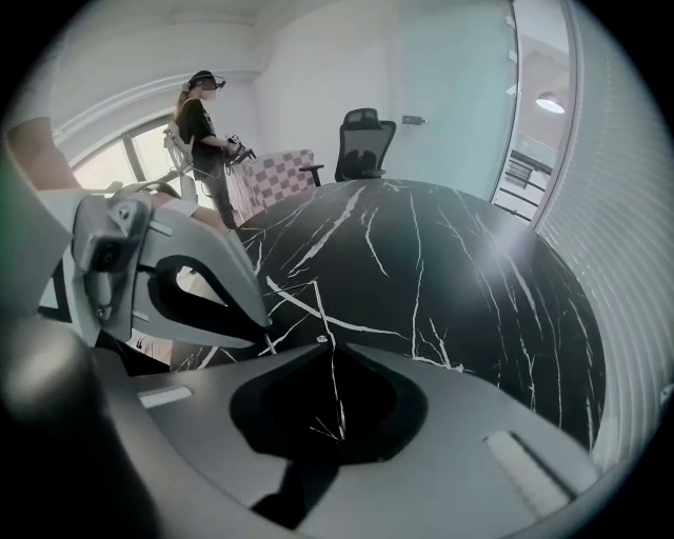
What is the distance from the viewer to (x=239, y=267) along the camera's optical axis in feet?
0.306

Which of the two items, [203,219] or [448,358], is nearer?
[203,219]

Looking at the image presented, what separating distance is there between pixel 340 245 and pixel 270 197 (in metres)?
1.213

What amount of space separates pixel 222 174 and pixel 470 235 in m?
1.629

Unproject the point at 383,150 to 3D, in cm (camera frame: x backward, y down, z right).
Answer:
(-114.1, -97.4, 39.9)

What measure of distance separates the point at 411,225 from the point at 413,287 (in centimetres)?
15.2

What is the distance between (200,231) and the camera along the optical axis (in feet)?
0.242

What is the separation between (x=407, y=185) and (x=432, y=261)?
0.372m

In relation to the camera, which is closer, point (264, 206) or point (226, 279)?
point (226, 279)

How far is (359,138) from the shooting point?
3.889 ft

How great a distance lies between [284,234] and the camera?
29.3 centimetres

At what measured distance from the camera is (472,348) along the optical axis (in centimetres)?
12.1

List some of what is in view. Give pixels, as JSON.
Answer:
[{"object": "distant person", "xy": [202, 121]}]

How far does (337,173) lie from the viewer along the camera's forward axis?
1.460 metres

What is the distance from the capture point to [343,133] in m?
1.229

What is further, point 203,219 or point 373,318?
point 373,318

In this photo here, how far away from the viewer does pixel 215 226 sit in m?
0.084

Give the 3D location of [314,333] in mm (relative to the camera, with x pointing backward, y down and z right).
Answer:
(-152, 70, -23)
